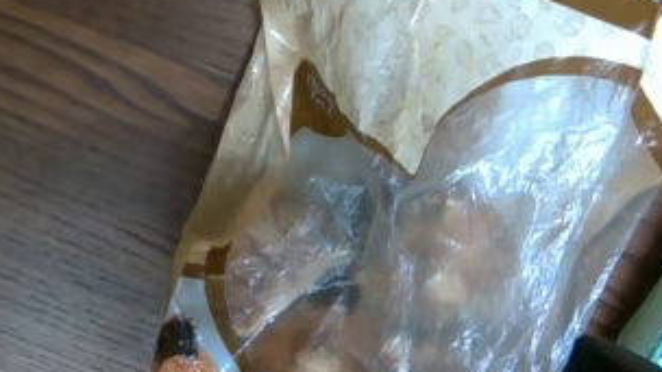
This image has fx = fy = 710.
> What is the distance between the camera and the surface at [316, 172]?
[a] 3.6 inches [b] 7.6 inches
[b] 7.6 inches
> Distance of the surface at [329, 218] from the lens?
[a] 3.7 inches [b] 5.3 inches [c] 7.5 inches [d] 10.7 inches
[c] 7.5 inches
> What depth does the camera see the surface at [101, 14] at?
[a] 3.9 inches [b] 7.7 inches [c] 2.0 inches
[b] 7.7 inches
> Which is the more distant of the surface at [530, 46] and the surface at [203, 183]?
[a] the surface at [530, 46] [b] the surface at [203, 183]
[b] the surface at [203, 183]
